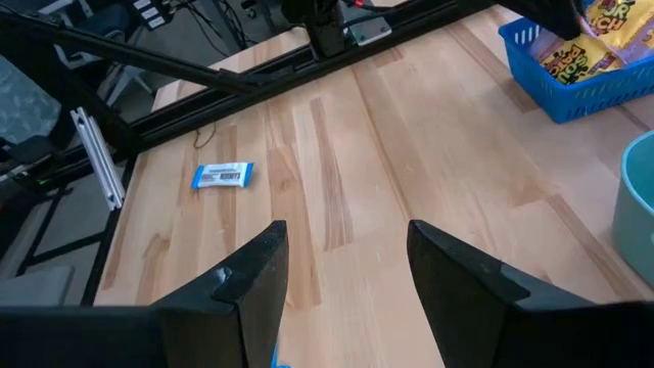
you're the gripper. is the blue-white candy packet at pixel (221,174) less than 60 centimetres from your fingertips? Answer yes or no.
Yes.
The gripper tips — how far from the yellow packet at pixel (579,57)? Roughly is fine. Don't use digits.
Twenty-nine centimetres.
